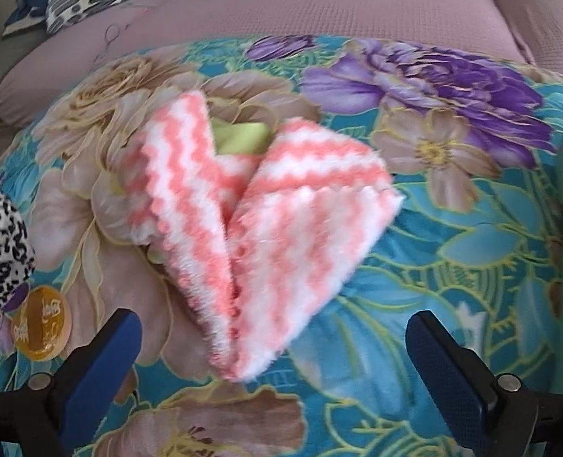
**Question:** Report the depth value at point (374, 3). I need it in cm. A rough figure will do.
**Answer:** 34 cm

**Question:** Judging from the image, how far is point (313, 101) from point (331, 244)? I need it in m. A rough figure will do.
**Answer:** 0.14 m

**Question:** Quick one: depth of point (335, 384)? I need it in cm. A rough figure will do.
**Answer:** 13 cm

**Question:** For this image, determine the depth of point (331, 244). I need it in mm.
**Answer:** 147 mm

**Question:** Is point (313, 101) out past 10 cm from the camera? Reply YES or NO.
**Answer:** YES

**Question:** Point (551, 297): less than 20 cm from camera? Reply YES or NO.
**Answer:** YES

